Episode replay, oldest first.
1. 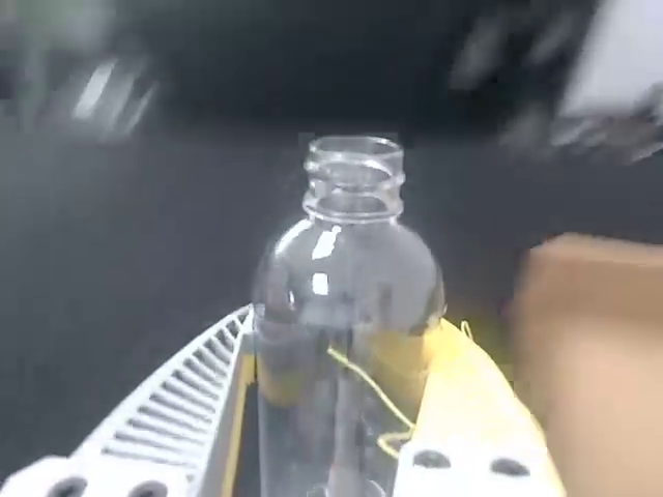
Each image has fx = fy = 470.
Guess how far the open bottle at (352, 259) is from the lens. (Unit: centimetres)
10.1 centimetres
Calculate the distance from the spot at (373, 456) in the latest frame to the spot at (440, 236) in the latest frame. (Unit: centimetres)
28.5 centimetres
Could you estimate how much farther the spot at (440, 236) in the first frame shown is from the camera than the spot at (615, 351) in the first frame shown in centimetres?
8.8 centimetres
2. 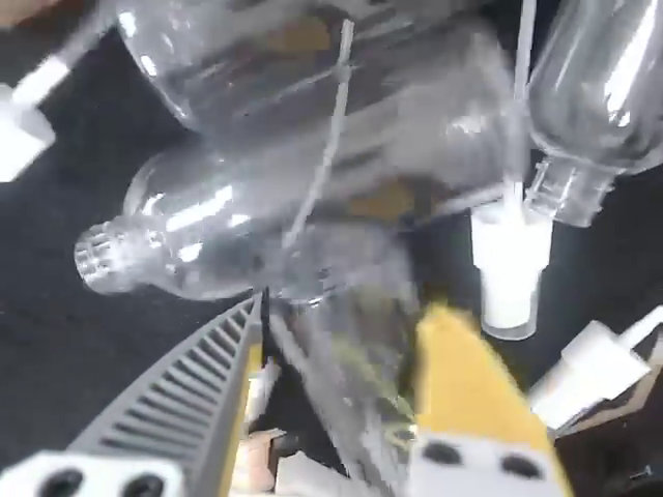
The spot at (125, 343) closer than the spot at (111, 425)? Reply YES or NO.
NO
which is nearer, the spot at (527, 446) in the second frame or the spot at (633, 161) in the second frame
the spot at (527, 446) in the second frame
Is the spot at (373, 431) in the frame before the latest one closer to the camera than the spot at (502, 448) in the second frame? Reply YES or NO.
NO
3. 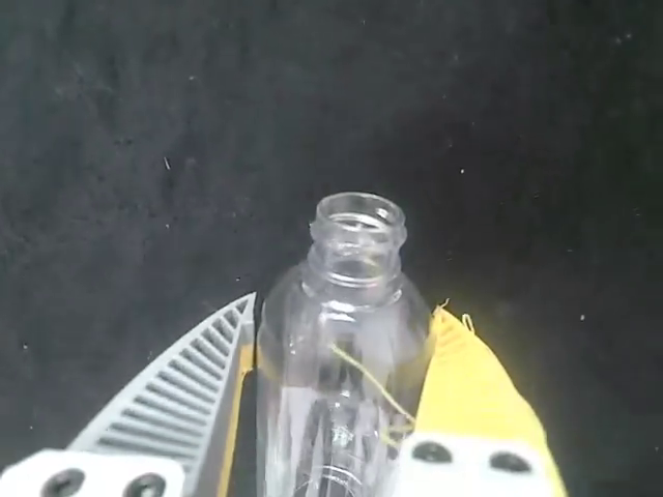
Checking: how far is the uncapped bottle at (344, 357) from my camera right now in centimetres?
10.7 centimetres
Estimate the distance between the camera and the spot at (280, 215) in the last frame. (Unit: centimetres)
14.5 centimetres
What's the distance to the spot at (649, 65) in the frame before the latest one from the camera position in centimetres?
10.9 centimetres
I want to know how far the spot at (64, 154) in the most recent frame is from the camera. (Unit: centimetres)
13.7 centimetres
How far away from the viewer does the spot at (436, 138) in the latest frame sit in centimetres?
13.5 centimetres
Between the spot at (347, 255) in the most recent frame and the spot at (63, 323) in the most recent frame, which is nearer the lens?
the spot at (347, 255) in the most recent frame
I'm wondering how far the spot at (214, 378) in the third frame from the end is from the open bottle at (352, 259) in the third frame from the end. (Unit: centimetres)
3.9 centimetres
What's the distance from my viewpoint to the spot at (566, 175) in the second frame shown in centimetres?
12.7 centimetres
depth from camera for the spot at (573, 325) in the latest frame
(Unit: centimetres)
16.5 centimetres
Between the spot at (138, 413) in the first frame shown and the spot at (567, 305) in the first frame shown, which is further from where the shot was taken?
the spot at (567, 305) in the first frame shown
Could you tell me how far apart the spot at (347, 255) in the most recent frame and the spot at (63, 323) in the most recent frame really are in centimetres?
11.1 centimetres
